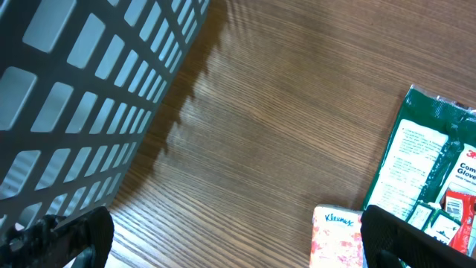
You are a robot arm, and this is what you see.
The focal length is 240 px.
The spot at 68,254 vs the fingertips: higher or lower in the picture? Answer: Lower
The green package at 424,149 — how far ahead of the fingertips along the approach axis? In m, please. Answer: 0.172 m
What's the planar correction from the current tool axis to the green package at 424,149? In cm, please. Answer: Right 21.6 cm and down 6.5 cm
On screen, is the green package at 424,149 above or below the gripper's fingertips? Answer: Above
